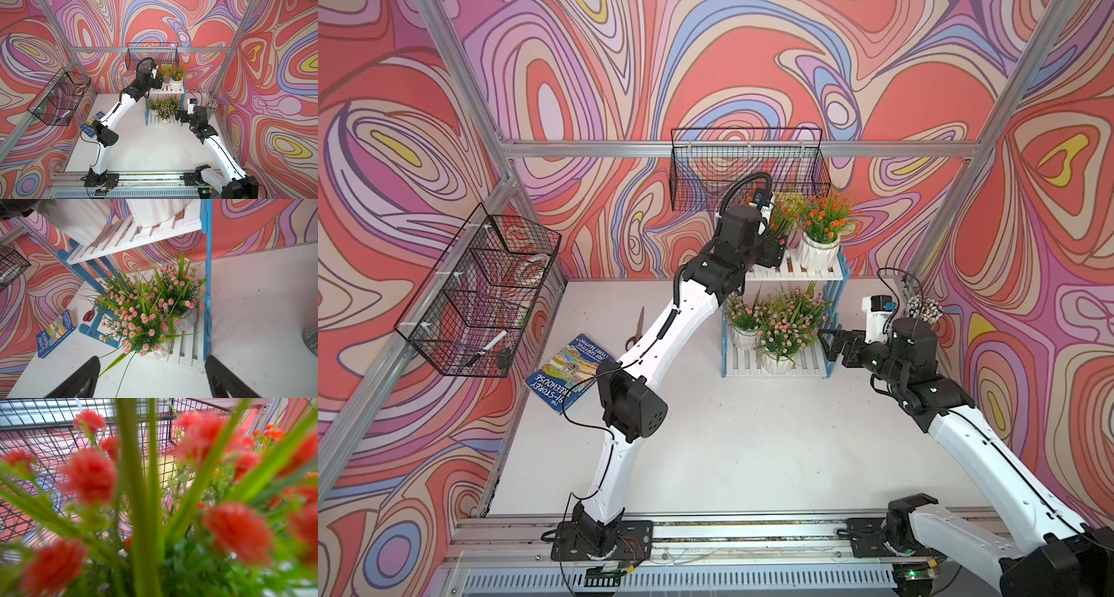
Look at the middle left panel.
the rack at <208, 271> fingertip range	14.8 cm
